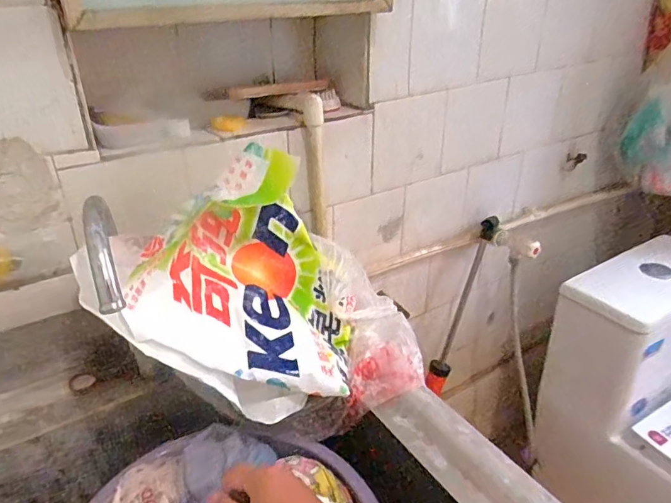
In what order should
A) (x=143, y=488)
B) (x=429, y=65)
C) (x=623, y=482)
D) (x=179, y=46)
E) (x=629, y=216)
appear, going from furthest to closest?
(x=629, y=216) → (x=623, y=482) → (x=429, y=65) → (x=179, y=46) → (x=143, y=488)

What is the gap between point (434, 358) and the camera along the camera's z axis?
1024 millimetres

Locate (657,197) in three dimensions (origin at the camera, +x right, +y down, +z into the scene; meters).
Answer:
(0.665, -0.111, 1.058)

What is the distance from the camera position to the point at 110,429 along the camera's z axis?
57.2cm

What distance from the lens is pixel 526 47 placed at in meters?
0.827

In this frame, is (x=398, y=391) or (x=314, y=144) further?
(x=314, y=144)

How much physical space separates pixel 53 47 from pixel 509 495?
0.630 meters

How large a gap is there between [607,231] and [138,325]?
1.098 meters

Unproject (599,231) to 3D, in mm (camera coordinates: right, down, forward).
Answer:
(616, -48, 1187)

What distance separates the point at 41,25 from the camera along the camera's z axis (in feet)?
1.556

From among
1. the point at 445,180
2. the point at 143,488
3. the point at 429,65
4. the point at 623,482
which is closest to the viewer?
the point at 143,488

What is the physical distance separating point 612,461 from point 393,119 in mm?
800

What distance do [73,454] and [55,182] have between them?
12.77 inches

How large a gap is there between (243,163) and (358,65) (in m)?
0.246

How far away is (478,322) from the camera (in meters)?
1.171

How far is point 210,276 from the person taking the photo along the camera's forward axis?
1.838ft

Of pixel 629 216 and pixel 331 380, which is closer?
pixel 331 380

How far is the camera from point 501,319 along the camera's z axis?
1156 millimetres

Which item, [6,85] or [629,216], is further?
[629,216]

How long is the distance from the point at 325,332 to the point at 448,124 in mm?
419

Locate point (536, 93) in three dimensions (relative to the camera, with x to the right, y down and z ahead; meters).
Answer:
(0.355, -0.281, 0.895)

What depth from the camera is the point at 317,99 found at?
0.656 metres

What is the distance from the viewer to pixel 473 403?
1213 millimetres
